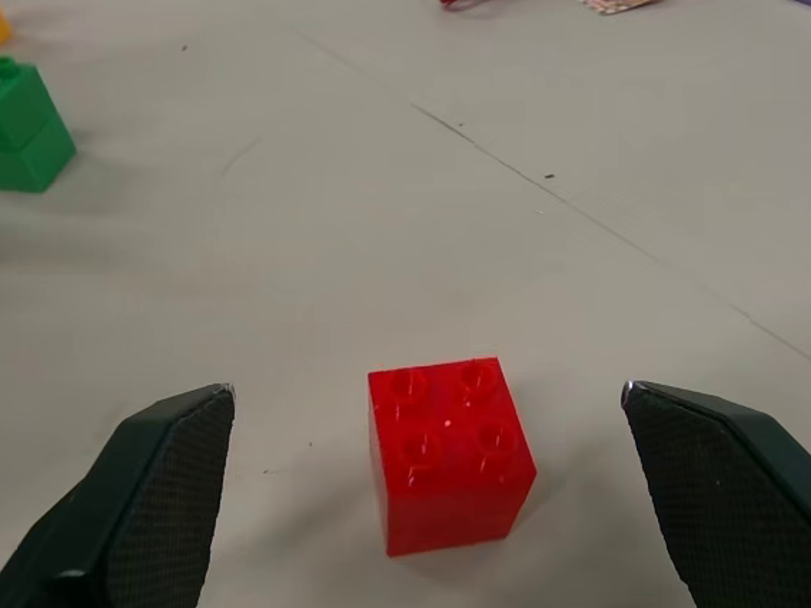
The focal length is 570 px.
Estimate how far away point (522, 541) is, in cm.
12.9
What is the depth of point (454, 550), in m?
0.130
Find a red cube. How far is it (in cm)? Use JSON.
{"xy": [455, 468], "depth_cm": 10.8}
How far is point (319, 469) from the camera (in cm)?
14.3
